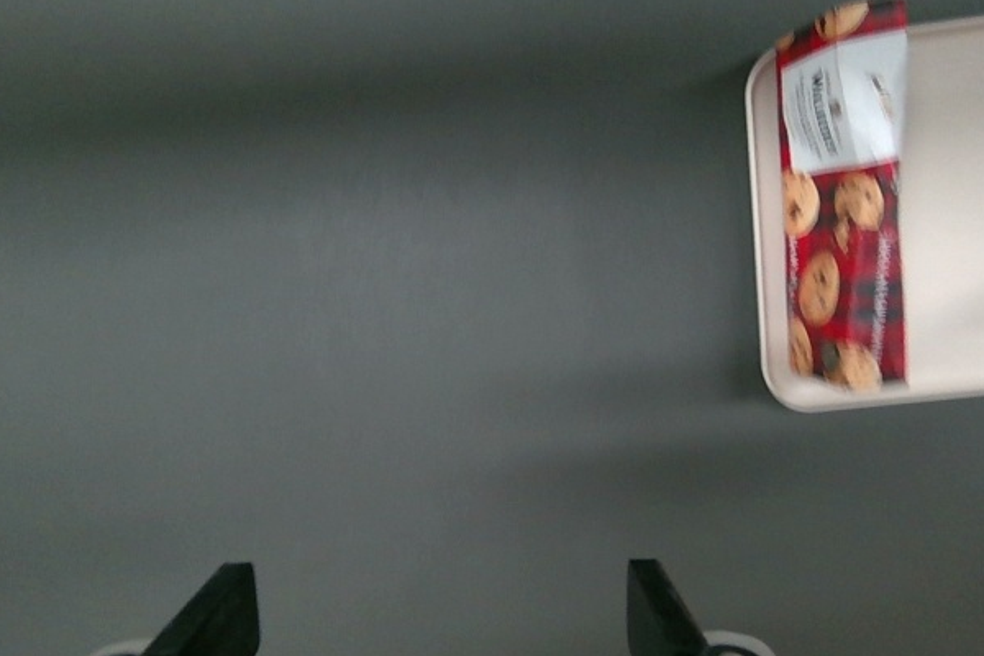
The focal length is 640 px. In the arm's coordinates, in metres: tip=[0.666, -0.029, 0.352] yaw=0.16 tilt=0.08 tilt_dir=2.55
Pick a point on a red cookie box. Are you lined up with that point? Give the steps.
Red cookie box: at (842, 195)
Going straight down, the gripper lands at: (492, 378)
Gap right in the image ≈ 0.229 m
Gap up in the image ≈ 0.126 m
Image right, in the arm's axes = (cos(yaw), sin(yaw)) = (cos(0.16), sin(0.16)) = (0.987, 0.159)
Image up, in the arm's axes = (-sin(yaw), cos(yaw)) = (-0.159, 0.987)
Move = gap right * image right + gap up * image up = 0.229 * (0.987, 0.159) + 0.126 * (-0.159, 0.987) = (0.206, 0.161) m
New position = tip + move = (0.666, -0.029) + (0.206, 0.161) = (0.872, 0.132) m
Length of the move = sqrt(0.206^2 + 0.161^2) = 0.261 m
Lined up (within 0.02 m)? 0.261 >= 0.02, so no
